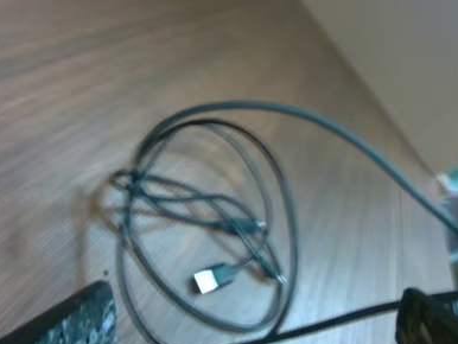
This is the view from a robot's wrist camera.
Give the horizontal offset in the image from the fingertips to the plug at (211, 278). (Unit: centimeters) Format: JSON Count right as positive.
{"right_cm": -3.2}
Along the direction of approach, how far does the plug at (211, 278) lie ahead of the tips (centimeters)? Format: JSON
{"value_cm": 12.5}
